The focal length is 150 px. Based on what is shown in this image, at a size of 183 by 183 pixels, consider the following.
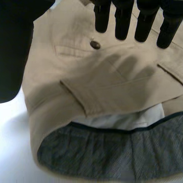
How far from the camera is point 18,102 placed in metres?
0.27

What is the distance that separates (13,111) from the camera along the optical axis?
0.851ft

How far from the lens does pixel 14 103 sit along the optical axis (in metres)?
0.27

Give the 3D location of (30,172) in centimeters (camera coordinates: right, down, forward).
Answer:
(-8.7, 11.5, 21.6)

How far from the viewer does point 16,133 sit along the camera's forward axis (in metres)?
0.24

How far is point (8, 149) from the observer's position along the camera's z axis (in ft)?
0.75

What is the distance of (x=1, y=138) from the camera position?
236 millimetres

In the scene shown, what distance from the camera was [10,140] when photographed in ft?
0.77

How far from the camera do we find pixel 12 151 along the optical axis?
228 millimetres

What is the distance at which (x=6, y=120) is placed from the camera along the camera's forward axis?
0.821 ft
